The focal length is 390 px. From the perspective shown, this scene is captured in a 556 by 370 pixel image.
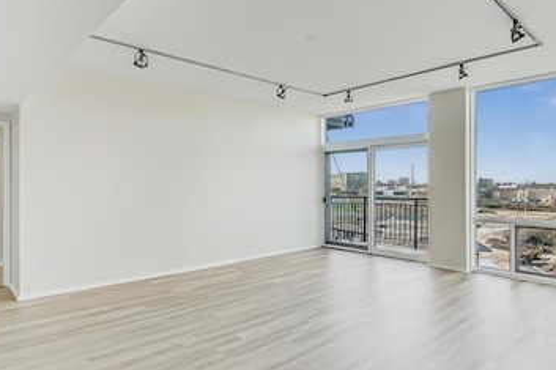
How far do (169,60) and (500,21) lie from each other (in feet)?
10.8

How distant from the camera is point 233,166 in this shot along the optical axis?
643 cm

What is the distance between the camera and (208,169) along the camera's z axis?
611cm

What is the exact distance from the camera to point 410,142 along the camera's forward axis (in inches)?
252

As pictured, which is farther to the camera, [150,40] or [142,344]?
[150,40]

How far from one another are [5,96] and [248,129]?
3.26 metres

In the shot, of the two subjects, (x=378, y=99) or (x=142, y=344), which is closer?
(x=142, y=344)

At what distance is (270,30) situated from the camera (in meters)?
3.64

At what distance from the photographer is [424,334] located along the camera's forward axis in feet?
10.2

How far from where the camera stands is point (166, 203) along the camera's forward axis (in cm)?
562

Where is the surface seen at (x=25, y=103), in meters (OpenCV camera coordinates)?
(-2.72, -0.86, 4.60)

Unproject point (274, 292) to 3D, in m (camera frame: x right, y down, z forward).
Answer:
(-0.01, 1.29, 4.53)

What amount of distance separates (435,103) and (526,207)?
2.00m

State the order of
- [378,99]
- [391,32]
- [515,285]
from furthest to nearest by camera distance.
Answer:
[378,99]
[515,285]
[391,32]

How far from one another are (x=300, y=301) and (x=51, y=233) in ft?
9.77

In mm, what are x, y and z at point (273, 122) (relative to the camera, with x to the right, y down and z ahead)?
(-39, -1069, 7009)

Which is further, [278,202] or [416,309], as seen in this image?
[278,202]

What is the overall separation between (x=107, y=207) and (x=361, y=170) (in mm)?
4358

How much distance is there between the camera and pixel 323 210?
7.90 m

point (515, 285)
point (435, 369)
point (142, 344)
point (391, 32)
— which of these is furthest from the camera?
point (515, 285)

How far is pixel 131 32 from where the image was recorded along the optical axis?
3.75 metres

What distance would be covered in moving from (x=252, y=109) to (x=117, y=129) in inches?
90.2

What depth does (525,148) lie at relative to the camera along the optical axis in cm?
499
